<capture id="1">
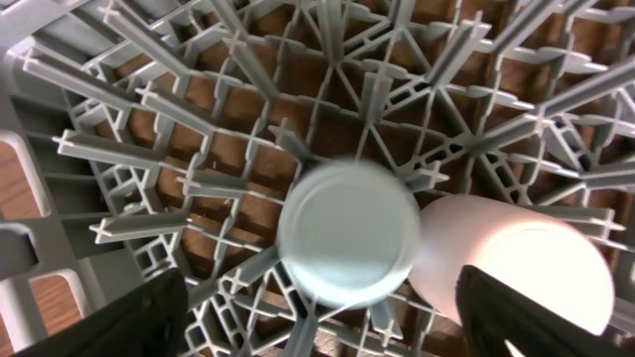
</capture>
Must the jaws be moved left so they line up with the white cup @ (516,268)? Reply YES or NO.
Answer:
NO
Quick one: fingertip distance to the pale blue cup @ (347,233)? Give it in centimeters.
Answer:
approx 4.3 centimeters
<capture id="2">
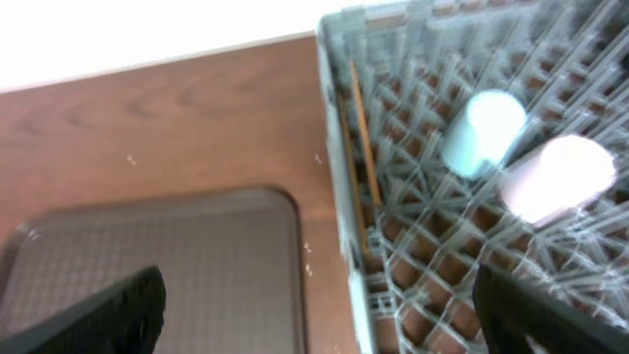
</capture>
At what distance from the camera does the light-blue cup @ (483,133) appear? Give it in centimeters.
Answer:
About 32.3 centimeters from the camera.
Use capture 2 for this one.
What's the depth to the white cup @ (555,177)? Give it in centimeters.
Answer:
The white cup @ (555,177) sits about 29.5 centimeters away.
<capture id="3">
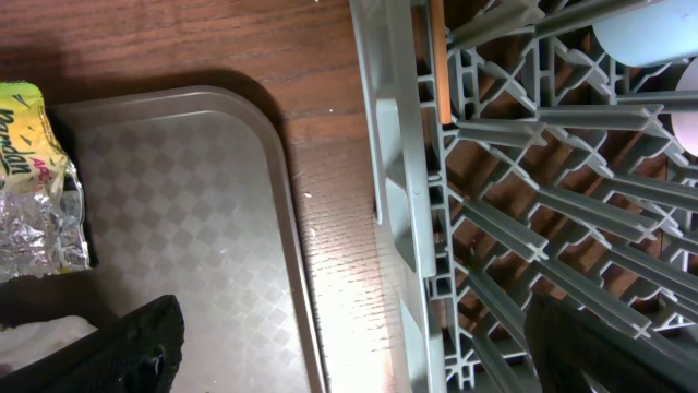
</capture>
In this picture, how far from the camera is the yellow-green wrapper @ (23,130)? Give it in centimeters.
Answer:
Maybe 20.0 centimeters.
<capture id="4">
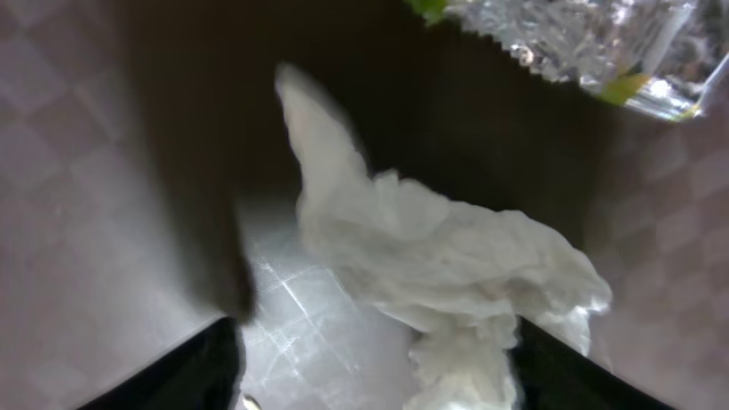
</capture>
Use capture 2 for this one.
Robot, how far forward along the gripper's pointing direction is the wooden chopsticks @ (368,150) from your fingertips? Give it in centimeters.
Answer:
32.9 centimeters more.
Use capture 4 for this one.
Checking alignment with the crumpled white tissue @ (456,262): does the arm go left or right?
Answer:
Hmm, right.
